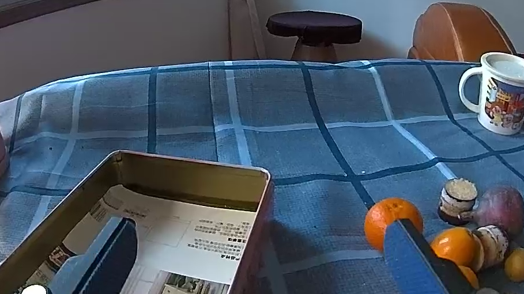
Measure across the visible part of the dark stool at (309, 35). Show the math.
Actual size ≈ 57.7 cm
Edges: (270, 33), (360, 39)
Size in the image = √((360 - 270)² + (39 - 33)²) = 90 px
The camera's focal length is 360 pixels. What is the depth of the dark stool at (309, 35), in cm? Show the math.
Depth = focal length × actual size / size in the image = 360 × 57.7 / 90 = 230.8 cm
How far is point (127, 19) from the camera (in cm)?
155.4
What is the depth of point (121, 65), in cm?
158.0
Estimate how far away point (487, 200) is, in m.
0.25
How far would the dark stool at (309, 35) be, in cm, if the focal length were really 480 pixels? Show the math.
Depth = focal length × actual size / size in the image = 480 × 57.7 / 90 = 307.7 cm
